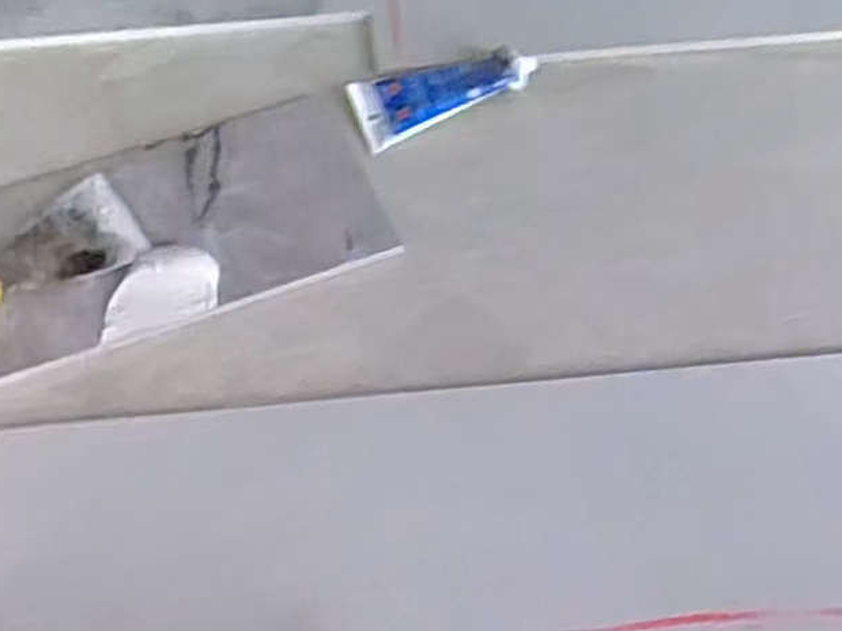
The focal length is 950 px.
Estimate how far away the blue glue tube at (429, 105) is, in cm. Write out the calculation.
Edges: (361, 133), (536, 58)
True size ≈ 13.4 cm
Apparent size = sqrt((536 - 361)^2 + (133 - 58)^2) = 190 px
Depth = focal length * true size / apparent size = 950 * 13.4 / 190 = 67.0 cm
